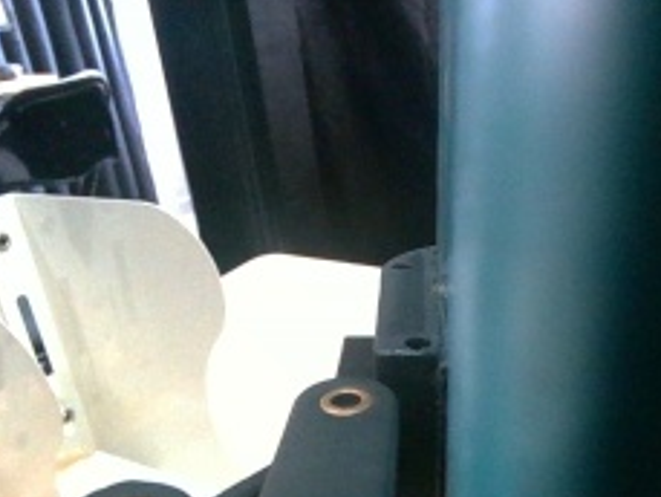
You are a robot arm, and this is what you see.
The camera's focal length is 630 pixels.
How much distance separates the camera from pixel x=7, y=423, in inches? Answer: 12.1
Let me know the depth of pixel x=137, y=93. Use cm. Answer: 233.7
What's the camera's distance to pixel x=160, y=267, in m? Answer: 0.319
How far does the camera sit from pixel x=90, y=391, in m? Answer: 0.395
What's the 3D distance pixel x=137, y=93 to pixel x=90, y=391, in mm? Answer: 2106
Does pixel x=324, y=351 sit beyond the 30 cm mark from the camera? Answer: yes
